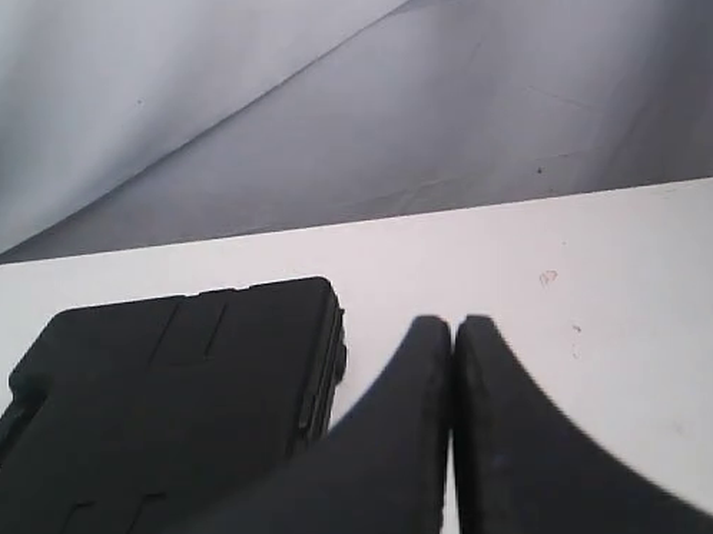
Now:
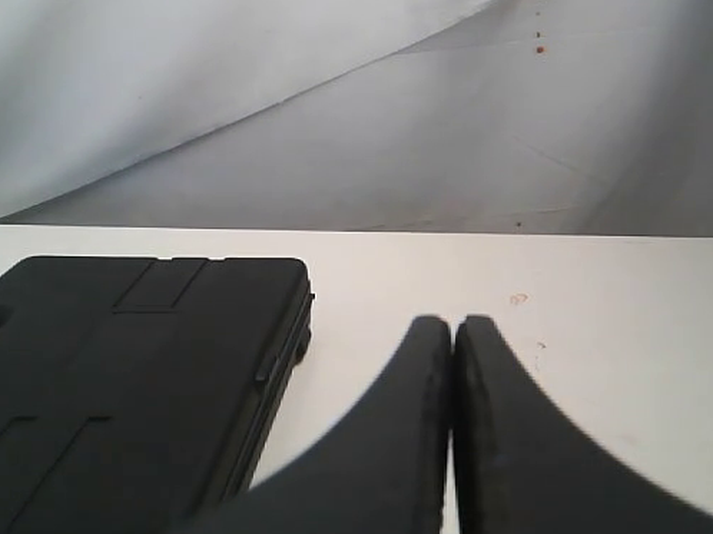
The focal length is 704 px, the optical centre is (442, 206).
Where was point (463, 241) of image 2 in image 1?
[484, 215]
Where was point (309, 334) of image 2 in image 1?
[345, 349]
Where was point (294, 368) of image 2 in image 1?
[335, 390]
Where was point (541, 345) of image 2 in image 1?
[577, 328]
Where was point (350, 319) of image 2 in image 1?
[383, 324]
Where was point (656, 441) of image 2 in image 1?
[704, 425]
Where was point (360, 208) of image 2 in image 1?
[376, 177]
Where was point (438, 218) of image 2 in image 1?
[457, 175]
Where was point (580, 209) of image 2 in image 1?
[600, 145]
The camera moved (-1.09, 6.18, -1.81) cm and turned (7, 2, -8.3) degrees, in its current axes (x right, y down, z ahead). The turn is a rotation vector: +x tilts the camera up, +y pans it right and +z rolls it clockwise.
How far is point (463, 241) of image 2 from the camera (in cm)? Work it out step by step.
Match in image 1: (484, 215)
Lens distortion: small
Without the rotation = (484, 215) rotated by (-7, -2, 8.3) degrees = (452, 305)
Shift in y = 305 - 241 = 64 px
Pixels from centre = 305 - 206 = 99 px
Depth = (focal length * move down - pixels from centre * move ahead) / shift = (704 * 6.18 - 99 * (-1.81)) / 64 = (4350.72 - (-179.19)) / 64 = 4529.91 / 64 = 70.8 cm
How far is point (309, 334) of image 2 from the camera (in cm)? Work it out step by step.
Match in image 1: (345, 349)
Lens distortion: small
Without the rotation = (345, 349) rotated by (-7, -2, 8.3) degrees = (290, 424)
Shift in y = 424 - 334 = 90 px
Pixels from centre = 424 - 206 = 218 px
Depth = (focal length * move down - pixels from centre * move ahead) / shift = (704 * 6.18 - 218 * (-1.81)) / 90 = (4350.72 - (-394.58)) / 90 = 4745.3 / 90 = 52.7 cm
